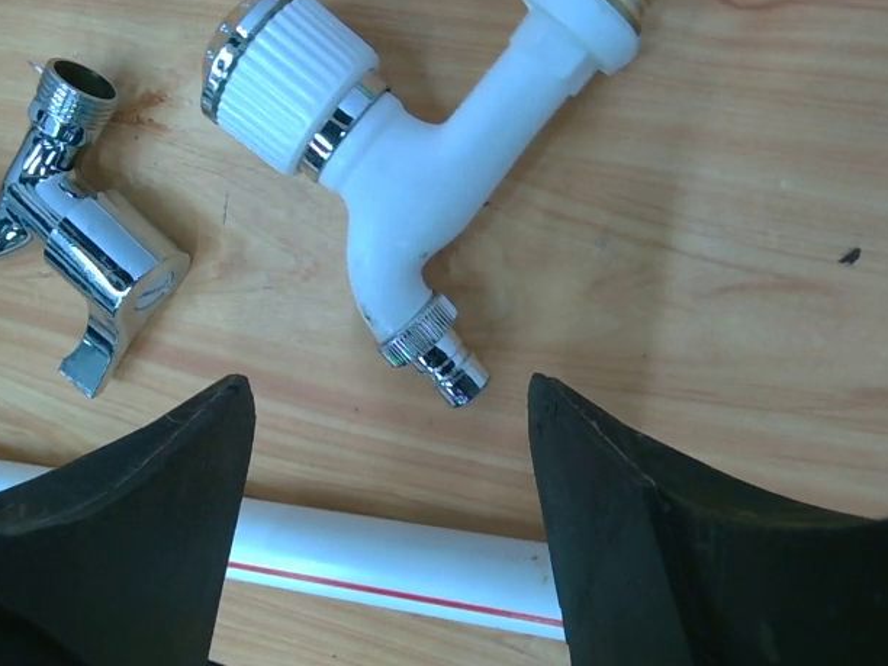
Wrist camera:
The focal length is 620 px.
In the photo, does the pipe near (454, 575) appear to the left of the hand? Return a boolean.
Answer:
False
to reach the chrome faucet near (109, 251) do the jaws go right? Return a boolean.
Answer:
False
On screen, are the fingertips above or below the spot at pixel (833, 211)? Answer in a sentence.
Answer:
In the picture, the fingertips are below the spot at pixel (833, 211).
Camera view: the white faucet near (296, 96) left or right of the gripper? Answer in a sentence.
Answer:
From the hand's current position, the white faucet near (296, 96) is to the left.
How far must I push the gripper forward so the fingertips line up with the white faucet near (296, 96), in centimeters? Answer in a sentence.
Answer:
Depth-wise, along the approach, the white faucet near (296, 96) lies in front of the fingers by 4.1 cm.
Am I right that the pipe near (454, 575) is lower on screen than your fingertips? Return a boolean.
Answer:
True.
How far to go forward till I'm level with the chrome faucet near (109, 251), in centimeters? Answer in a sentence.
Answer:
Looking down the gripper's axis, the fingertips are behind the chrome faucet near (109, 251) by 4.1 cm.
